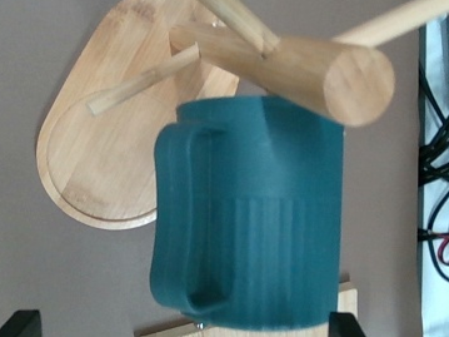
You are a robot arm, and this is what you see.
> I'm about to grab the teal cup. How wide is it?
Roughly 0.080m
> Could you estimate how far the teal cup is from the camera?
Roughly 0.196m
